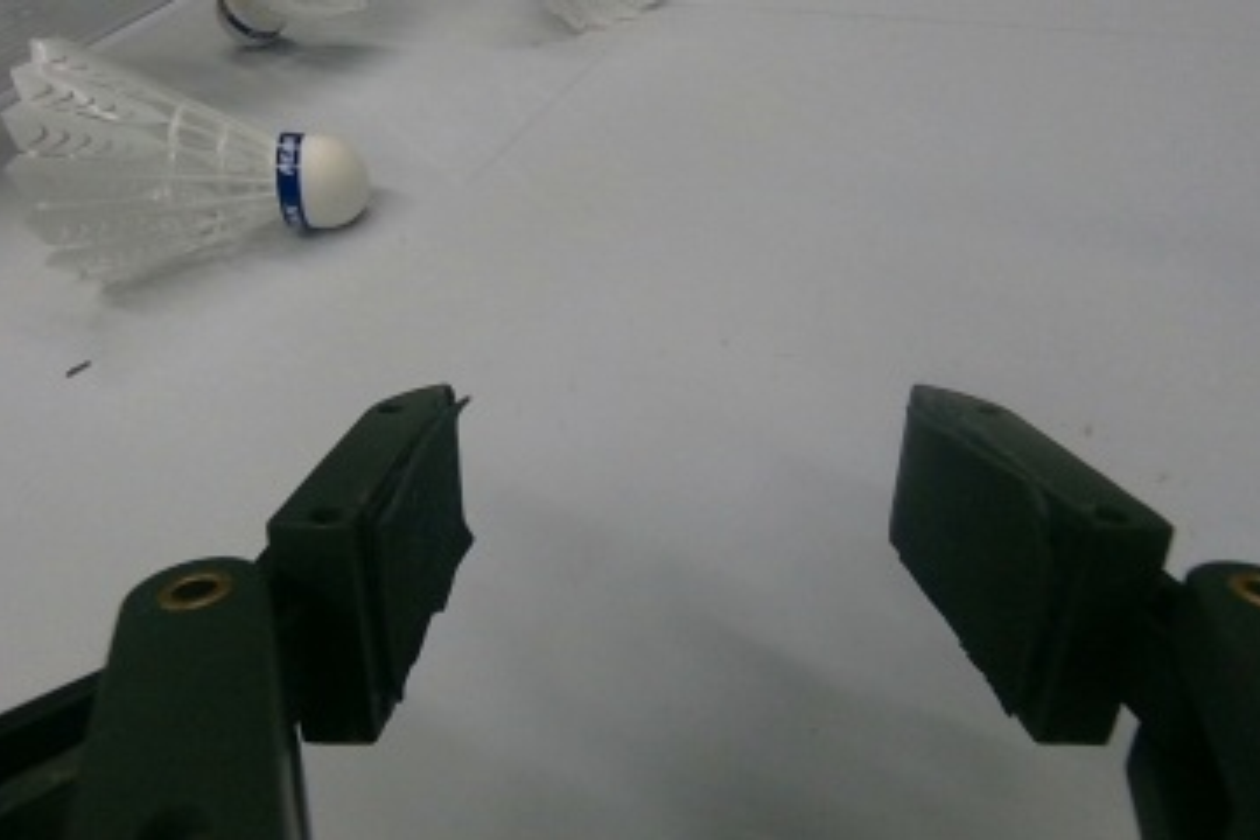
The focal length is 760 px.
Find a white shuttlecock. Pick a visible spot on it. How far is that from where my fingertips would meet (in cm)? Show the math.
Where the fingertips would meet: at (677, 478), depth ≈ 11.2 cm
White shuttlecock: at (152, 180), depth ≈ 19.3 cm
Forward = object depth − fingertip depth = 19.3 − 11.2 = 8.1 cm
Right of the fingertips ≈ -12.8 cm
Down from the fingertips ≈ -7.0 cm
Straight-line distance = √(forward² + right² + down²) = √(8.1² + (-12.8)² + (-7.0)²) = 16.7 cm
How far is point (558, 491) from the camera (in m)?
0.151
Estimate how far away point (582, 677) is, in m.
0.126
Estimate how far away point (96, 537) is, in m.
0.158
